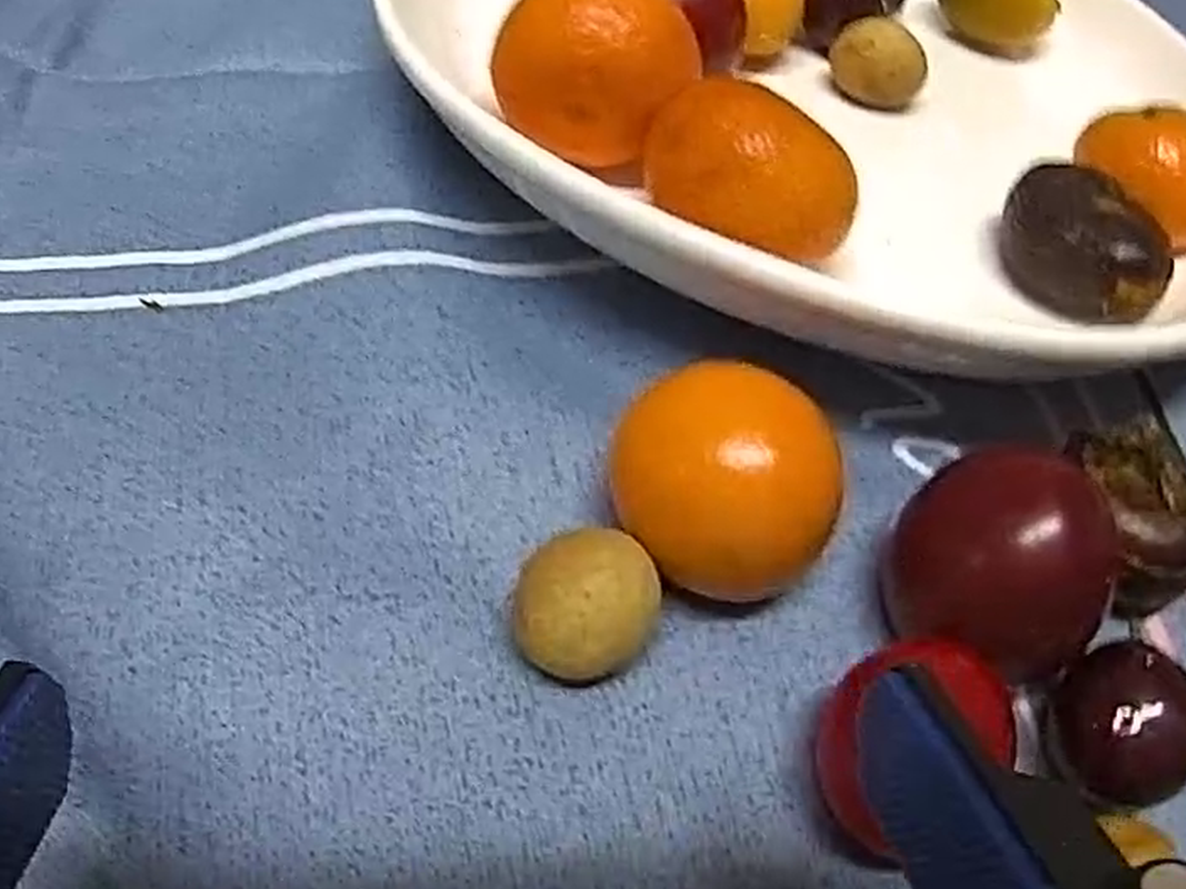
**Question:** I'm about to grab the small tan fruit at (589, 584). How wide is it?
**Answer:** 2.1 cm

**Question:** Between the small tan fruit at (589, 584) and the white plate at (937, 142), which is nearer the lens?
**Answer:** The small tan fruit

